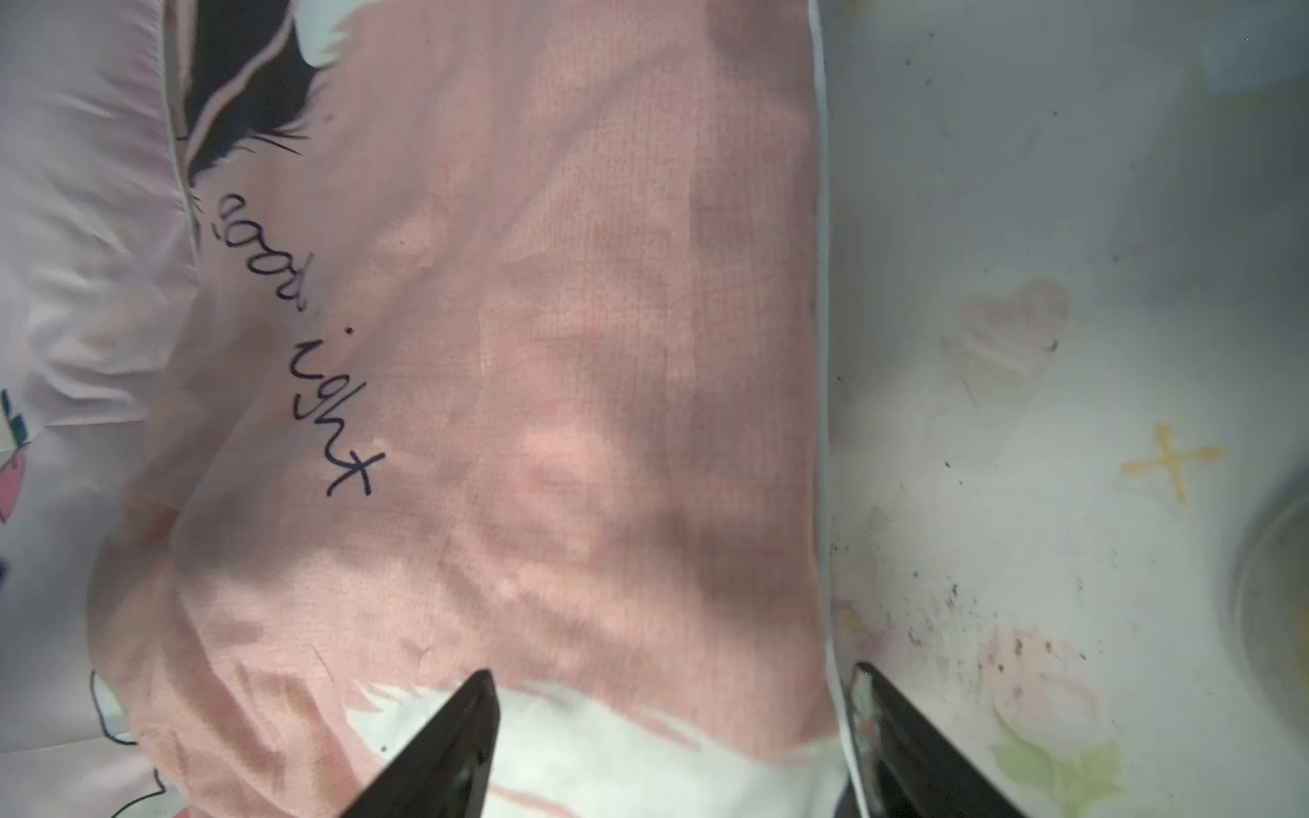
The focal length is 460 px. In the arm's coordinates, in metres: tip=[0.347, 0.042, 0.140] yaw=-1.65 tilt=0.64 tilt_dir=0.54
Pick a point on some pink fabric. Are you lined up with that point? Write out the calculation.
Pink fabric: at (543, 194)
Going straight down, the gripper lands at: (696, 634)
Offset right in the image ≈ -0.050 m
Offset up in the image ≈ 0.117 m
Image right, in the arm's axes = (cos(yaw), sin(yaw)) = (cos(-1.65), sin(-1.65)) = (-0.079, -0.997)
Image up, in the arm's axes = (-sin(yaw), cos(yaw)) = (0.997, -0.079)
Move = offset right × image right + offset up × image up = -0.050 × (-0.079, -0.997) + 0.117 × (0.997, -0.079) = (0.121, 0.041) m
Target = tip + move = (0.347, 0.042) + (0.121, 0.041) = (0.468, 0.083) m
Length of the move = √(0.121² + 0.041²) = 0.128 m
Lined up (within 0.02 m)? 0.128 ≥ 0.02, so no
